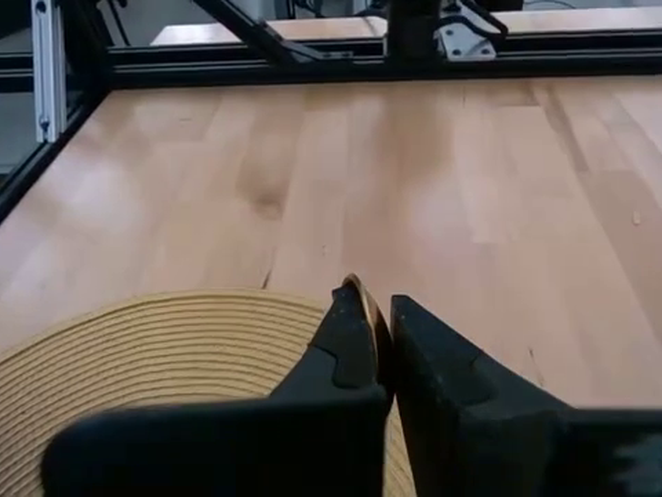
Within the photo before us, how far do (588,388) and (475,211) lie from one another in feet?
0.480

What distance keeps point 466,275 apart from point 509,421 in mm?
260

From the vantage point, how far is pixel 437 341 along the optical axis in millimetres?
78

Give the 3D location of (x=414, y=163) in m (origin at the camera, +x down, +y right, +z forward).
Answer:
(-0.073, 0.072, 0.383)

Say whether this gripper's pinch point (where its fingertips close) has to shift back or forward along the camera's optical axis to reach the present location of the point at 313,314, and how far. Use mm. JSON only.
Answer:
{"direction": "forward", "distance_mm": 164}

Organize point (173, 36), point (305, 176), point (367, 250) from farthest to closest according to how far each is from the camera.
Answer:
point (173, 36), point (305, 176), point (367, 250)

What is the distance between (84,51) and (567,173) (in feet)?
1.660

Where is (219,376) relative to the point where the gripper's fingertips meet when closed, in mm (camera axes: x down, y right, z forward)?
(53, -75, 140)

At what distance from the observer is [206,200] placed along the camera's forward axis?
1.204 feet

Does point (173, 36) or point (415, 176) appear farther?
point (173, 36)

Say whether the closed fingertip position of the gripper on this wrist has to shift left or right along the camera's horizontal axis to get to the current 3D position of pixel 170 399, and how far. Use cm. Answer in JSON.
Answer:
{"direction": "left", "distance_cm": 9.9}

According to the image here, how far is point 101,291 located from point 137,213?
0.265 ft

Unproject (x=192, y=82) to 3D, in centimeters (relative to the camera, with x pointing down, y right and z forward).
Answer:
(-19.1, -15.8, 51.4)

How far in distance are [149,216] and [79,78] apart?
0.255 m

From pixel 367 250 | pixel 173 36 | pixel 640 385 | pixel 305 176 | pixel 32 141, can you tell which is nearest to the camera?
pixel 640 385

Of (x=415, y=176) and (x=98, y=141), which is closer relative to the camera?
(x=415, y=176)

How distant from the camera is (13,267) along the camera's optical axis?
1.082 ft

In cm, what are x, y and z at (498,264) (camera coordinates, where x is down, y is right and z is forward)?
(1.0, 11.2, 29.6)

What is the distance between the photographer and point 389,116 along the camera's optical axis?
0.439m

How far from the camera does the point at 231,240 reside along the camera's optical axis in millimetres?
331

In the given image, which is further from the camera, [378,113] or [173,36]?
[173,36]

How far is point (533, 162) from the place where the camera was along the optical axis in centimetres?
37.2

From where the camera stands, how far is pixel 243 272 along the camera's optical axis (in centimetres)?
30.8

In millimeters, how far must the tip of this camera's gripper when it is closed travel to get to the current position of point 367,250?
206

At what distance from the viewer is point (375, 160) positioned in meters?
0.389

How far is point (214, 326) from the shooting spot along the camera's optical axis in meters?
0.271

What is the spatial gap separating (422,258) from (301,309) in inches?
3.59
